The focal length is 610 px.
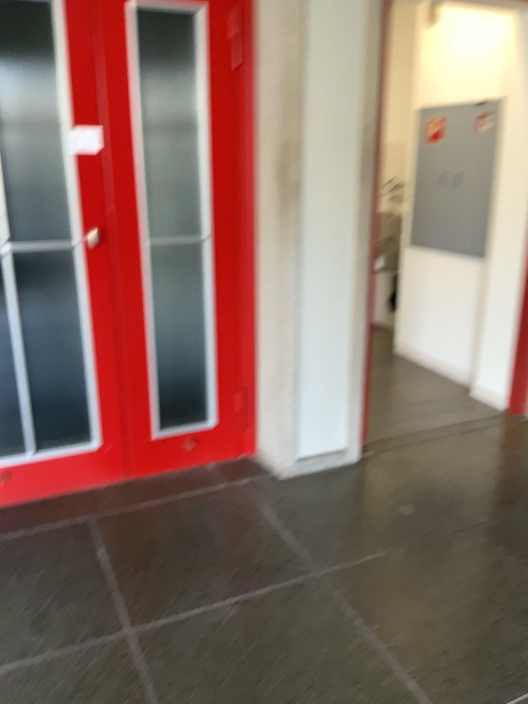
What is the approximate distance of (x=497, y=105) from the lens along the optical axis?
11.3 feet

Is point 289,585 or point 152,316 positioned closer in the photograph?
point 289,585

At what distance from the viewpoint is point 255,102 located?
247 cm

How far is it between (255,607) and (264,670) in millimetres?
258

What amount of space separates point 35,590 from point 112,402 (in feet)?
2.74

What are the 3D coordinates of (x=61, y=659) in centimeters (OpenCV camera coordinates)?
(-59, 89, 179)

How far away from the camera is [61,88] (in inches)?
87.5

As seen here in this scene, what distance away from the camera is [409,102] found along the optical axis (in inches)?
182

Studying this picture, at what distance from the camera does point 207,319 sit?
2.72m

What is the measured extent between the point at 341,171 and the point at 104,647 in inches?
76.7

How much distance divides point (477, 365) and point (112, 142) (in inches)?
99.2

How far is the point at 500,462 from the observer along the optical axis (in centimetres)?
293

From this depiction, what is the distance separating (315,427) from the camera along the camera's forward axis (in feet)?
9.37

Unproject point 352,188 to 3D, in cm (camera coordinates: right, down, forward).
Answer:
(37, -68, 256)

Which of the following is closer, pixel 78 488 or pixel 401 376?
pixel 78 488

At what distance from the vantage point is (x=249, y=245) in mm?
2685

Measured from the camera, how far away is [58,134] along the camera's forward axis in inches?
89.9

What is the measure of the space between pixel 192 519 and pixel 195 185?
4.50ft

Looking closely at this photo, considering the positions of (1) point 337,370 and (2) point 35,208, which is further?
(1) point 337,370

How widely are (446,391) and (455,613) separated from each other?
6.65ft

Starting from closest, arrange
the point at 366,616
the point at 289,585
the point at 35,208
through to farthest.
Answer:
1. the point at 366,616
2. the point at 289,585
3. the point at 35,208

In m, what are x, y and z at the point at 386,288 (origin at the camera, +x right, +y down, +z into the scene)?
(0.95, -0.49, 4.75)

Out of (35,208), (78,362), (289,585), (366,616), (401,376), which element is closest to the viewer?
(366,616)
